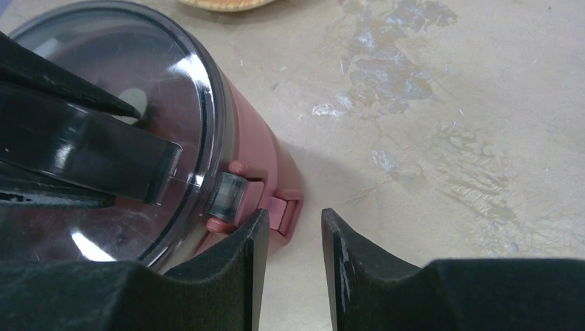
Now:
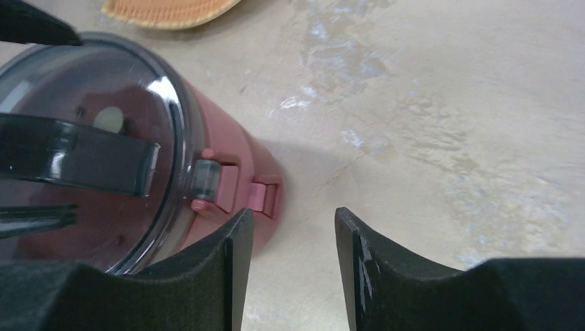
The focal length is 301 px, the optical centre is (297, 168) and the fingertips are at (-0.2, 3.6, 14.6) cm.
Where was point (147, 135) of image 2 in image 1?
[171, 132]
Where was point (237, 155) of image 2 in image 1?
[265, 170]
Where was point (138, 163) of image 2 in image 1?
[154, 166]
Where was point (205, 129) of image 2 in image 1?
[237, 138]
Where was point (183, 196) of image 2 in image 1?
[199, 212]
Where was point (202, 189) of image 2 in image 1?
[222, 207]
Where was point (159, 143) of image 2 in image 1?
[182, 145]
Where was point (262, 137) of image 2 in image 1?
[286, 141]
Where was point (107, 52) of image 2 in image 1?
[143, 27]
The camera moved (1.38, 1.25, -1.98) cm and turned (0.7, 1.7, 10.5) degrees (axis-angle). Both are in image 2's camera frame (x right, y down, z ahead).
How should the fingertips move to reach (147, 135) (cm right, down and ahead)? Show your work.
In image 1: (171, 132)
Lens distortion: small
Corrected for the turn = (171, 132) rotated by (-0.7, -1.7, -10.5) degrees = (156, 160)
Parallax in y = 160 - 135 = 25 px
Pixels from centre = 160 - 168 = -8 px
Depth = (focal length · move down - pixels from centre · move ahead) / parallax = (301 · 1.25 - (-8) · (-1.98)) / 25 = (376.25 - 15.84) / 25 = 360.41 / 25 = 14.4 cm
Right of the camera = (x - centre x) · depth / focal length = (147 - 297) · 14.4 / 301 = -7.2 cm
Down from the camera = (y - centre y) · depth / focal length = (135 - 168) · 14.4 / 301 = -1.6 cm
Offset = (right, down, depth) - fingertips = (-7.2, -1.6, 14.4) - (-0.2, 3.6, 14.6) = (-7.0, -5.2, -0.2) cm
Between the fingers? no
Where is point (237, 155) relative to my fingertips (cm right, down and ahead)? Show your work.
In image 1: (265, 170)
Lens distortion: small
Corrected for the turn = (265, 170) rotated by (-0.7, -1.7, -10.5) degrees = (257, 180)
Parallax in y = 180 - 155 = 25 px
Pixels from centre = 180 - 168 = 12 px
Depth = (focal length · move down - pixels from centre · move ahead) / parallax = (301 · 1.25 - 12 · (-1.98)) / 25 = (376.25 - (-23.76)) / 25 = 400.01 / 25 = 16.0 cm
Right of the camera = (x - centre x) · depth / focal length = (237 - 297) · 16.0 / 301 = -3.2 cm
Down from the camera = (y - centre y) · depth / focal length = (155 - 168) · 16.0 / 301 = -0.7 cm
Offset = (right, down, depth) - fingertips = (-3.2, -0.7, 16.0) - (-0.2, 3.6, 14.6) = (-3.0, -4.3, 1.4) cm
Between the fingers? no
